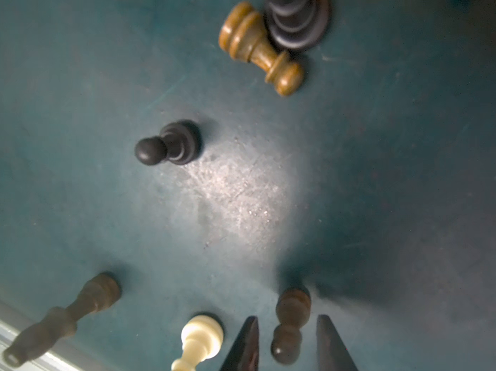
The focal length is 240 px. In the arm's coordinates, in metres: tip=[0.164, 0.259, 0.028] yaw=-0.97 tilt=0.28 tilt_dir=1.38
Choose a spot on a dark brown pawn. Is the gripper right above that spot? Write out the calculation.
Dark brown pawn: pixel (289, 329)
Going straight down, the gripper lands at: (280, 333)
Error right in the image ~ 0.004 m
Error up in the image ~ -0.001 m
Image right, in the arm's axes = (cos(yaw), sin(yaw)) = (cos(-0.97), sin(-0.97)) = (0.565, -0.825)
Image up, in the arm's axes = (-sin(yaw), cos(yaw)) = (0.825, 0.565)
Move = error right * image right + error up * image up = 0.004 * (0.565, -0.825) + (-0.001) * (0.825, 0.565) = (0.001, -0.004) m
Goal = tip + move = (0.164, 0.259) + (0.001, -0.004) = (0.165, 0.255) m
Length of the move = sqrt(0.001**2 + (-0.004)**2) = 0.004 m
Lined up (within 0.02 m)? 0.004 < 0.02, so yes
